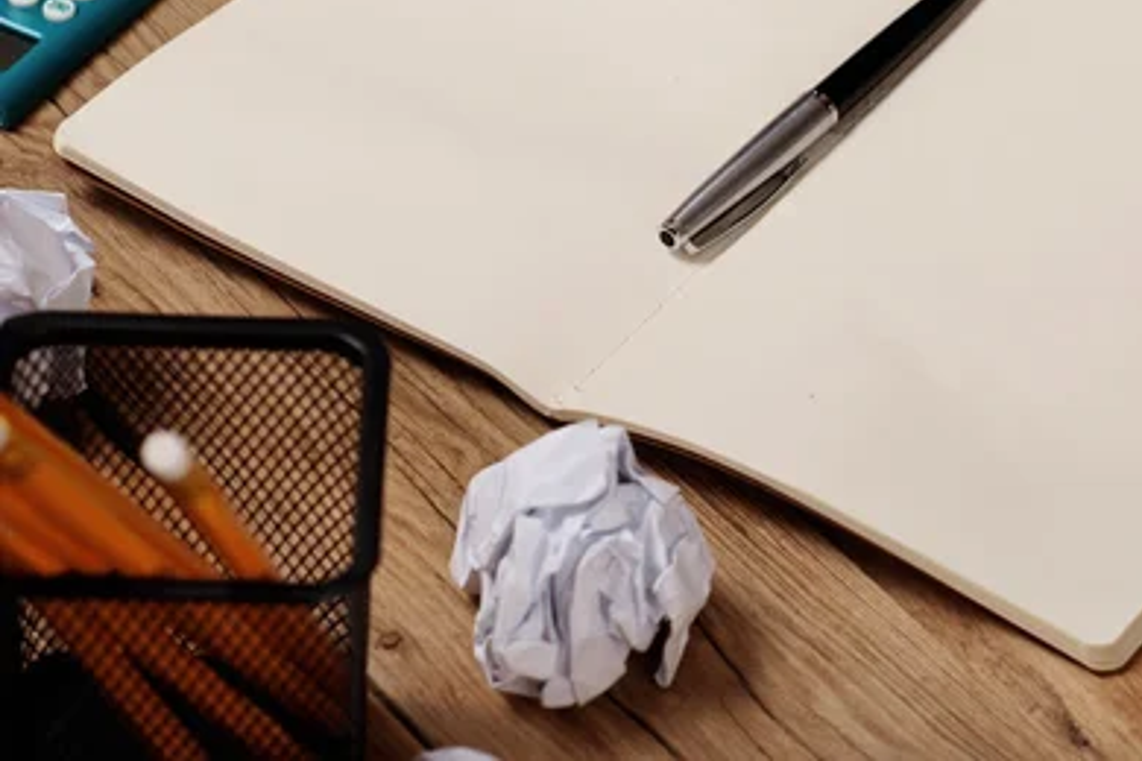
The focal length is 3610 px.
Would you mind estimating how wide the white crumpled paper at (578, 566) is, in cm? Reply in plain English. The span of the white crumpled paper at (578, 566) from edge to edge is 6 cm.
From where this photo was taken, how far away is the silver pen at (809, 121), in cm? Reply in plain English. From the viewpoint of this photo, the silver pen at (809, 121) is 87 cm away.
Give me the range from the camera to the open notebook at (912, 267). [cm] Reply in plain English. The distance from the camera to the open notebook at (912, 267) comes out to 85 cm.
